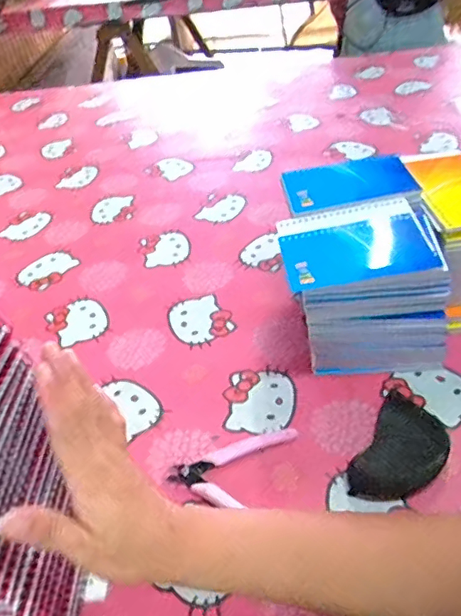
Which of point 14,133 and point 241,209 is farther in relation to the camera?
point 14,133

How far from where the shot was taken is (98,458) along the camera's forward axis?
1.076 ft

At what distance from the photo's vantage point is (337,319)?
1.678 ft

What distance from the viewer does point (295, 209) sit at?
1.759 feet

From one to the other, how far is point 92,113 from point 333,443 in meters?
0.973

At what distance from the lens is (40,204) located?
883 mm

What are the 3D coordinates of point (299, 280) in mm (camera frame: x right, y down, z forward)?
(62, -24, 464)

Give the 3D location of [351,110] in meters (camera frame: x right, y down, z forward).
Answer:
(0.250, -0.407, 1.057)

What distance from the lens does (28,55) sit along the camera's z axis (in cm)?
243.2

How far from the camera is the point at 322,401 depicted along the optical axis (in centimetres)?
53.3

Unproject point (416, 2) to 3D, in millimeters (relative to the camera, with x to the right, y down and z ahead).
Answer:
(615, -1009, 1676)

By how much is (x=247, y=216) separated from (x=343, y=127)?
0.324 metres

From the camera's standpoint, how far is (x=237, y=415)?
53.1 centimetres

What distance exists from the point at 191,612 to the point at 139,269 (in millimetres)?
435

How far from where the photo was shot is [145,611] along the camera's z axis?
41.5 cm

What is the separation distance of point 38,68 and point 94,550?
105.94 inches

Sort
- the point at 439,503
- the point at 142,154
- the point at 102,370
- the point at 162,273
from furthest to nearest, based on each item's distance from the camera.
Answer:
the point at 142,154 > the point at 162,273 > the point at 102,370 > the point at 439,503

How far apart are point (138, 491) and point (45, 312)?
39.8cm

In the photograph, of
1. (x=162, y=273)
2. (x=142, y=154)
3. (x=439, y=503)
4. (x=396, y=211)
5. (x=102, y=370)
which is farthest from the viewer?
(x=142, y=154)

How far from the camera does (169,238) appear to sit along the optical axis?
0.764 metres

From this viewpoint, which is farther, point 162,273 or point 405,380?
point 162,273

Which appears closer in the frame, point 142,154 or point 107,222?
point 107,222

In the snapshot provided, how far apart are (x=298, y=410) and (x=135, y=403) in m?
0.172
